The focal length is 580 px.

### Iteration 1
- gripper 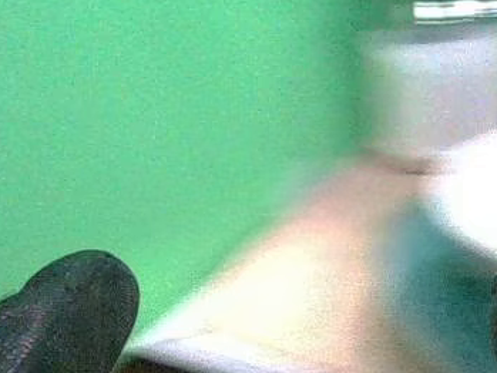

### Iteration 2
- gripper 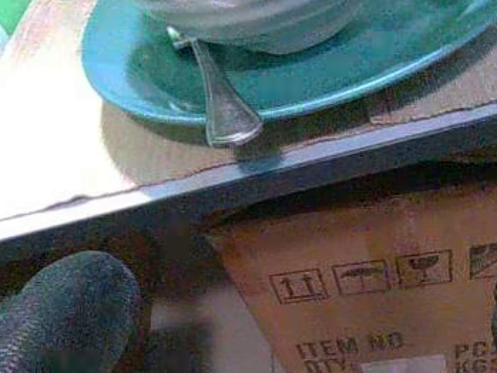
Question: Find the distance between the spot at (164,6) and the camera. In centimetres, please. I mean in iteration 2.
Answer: Roughly 23 centimetres.

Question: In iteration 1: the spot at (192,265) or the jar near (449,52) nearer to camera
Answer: The spot at (192,265).

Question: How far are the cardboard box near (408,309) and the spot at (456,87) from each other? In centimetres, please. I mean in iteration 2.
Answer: Roughly 39 centimetres.

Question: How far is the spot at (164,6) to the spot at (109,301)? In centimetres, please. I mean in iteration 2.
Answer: Roughly 17 centimetres.

